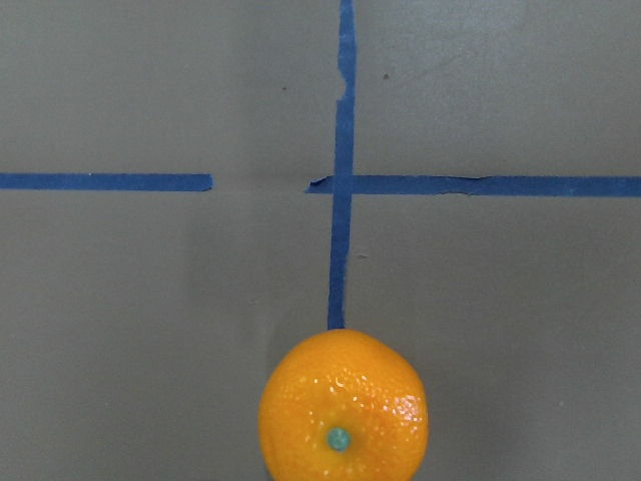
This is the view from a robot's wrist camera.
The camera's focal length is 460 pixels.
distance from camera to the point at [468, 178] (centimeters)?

Around 23.5 centimeters

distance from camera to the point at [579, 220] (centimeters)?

Around 22.6 centimeters

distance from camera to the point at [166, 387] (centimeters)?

Around 25.6 centimeters

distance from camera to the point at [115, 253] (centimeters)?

Around 26.5 centimeters

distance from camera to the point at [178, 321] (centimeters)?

Around 25.7 centimeters

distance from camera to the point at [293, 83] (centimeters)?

Around 25.2 centimeters

